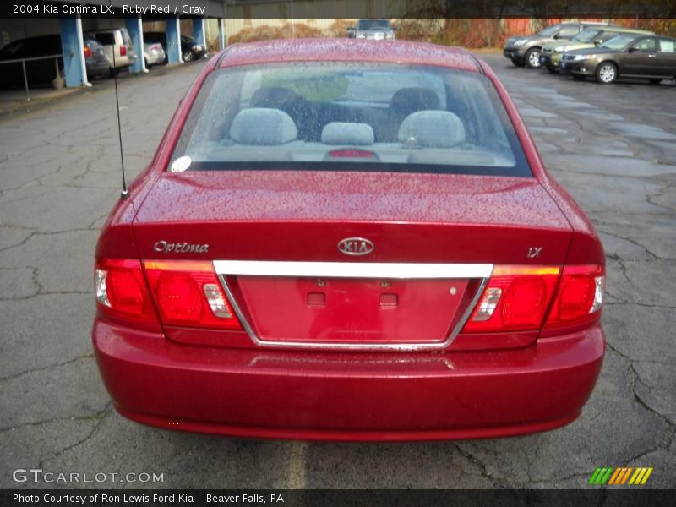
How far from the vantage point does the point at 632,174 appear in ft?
29.5

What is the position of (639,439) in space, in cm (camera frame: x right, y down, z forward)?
(128, 79, 304)

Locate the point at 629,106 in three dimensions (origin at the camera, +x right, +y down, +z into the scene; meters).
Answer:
(6.89, -3.47, 16.98)

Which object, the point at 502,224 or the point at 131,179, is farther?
the point at 131,179

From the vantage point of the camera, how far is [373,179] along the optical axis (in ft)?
8.32

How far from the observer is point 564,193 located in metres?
2.72

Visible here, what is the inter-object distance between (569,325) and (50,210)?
565 cm

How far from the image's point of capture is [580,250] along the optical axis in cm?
229

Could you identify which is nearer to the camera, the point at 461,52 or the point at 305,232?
the point at 305,232

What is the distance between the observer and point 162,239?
7.38ft

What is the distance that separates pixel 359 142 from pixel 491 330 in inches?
40.3

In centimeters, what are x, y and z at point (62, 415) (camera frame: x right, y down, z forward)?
(-122, 72, 319)

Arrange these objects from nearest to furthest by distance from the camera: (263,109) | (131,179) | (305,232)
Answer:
(305,232), (263,109), (131,179)

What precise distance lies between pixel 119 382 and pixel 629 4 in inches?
1752

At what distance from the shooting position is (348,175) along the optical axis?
2.57 meters

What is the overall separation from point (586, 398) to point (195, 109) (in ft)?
6.46

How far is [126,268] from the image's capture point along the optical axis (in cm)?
233

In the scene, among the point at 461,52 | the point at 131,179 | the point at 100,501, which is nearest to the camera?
the point at 100,501

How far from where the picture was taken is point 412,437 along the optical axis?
91.7 inches

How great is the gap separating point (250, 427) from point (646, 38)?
77.0 ft

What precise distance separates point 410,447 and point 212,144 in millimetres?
1487

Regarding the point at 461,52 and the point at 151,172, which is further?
the point at 461,52

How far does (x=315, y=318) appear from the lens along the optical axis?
89.5 inches
